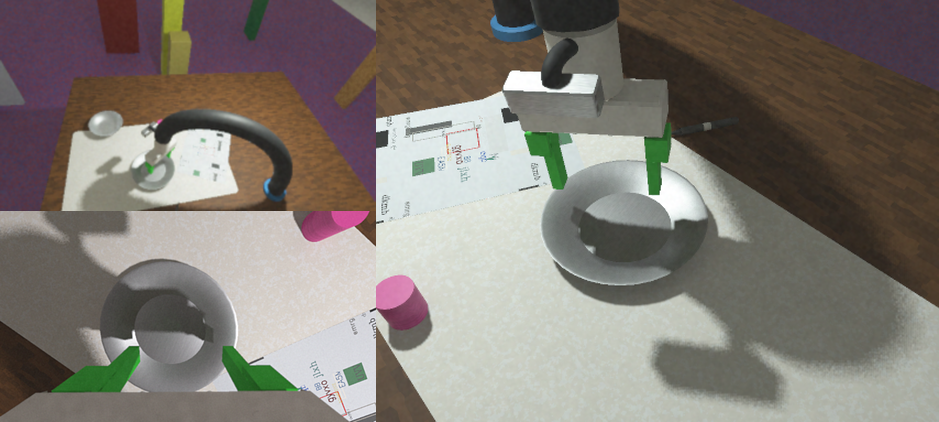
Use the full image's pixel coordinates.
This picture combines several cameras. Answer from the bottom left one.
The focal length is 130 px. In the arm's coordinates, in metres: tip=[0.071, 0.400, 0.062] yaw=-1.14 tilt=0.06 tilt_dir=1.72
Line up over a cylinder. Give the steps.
Cylinder: pixel (329, 223)
Spot straight below the gripper: (183, 341)
Gap right in the image ≈ 0.152 m
Gap up in the image ≈ 0.138 m
Image right, in the arm's axes = (cos(yaw), sin(yaw)) = (cos(-1.14), sin(-1.14)) = (0.418, -0.909)
Image up, in the arm's axes = (-sin(yaw), cos(yaw)) = (0.909, 0.418)
Move = gap right × image right + gap up × image up = 0.152 × (0.418, -0.909) + 0.138 × (0.909, 0.418) = (0.189, -0.080) m
Goal = tip + move = (0.071, 0.400) + (0.189, -0.080) = (0.260, 0.320) m
Distance to move = √(0.189² + (-0.080)²) = 0.205 m
Lined up before the move (within 0.02 m)? 0.205 ≥ 0.02, so no
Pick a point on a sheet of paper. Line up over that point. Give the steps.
Sheet of paper: pixel (331, 367)
Spot straight below the gripper: (183, 341)
Gap right in the image ≈ 0.213 m
Gap up in the image ≈ -0.037 m
Image right, in the arm's axes = (cos(yaw), sin(yaw)) = (cos(-1.14), sin(-1.14)) = (0.418, -0.909)
Image up, in the arm's axes = (-sin(yaw), cos(yaw)) = (0.909, 0.418)
Move = gap right × image right + gap up × image up = 0.213 × (0.418, -0.909) + (-0.037) × (0.909, 0.418) = (0.055, -0.209) m
Goal = tip + move = (0.071, 0.400) + (0.055, -0.209) = (0.126, 0.191) m
Distance to move = √(0.055² + (-0.209)²) = 0.216 m
Lined up before the move (within 0.02 m)? 0.216 ≥ 0.02, so no
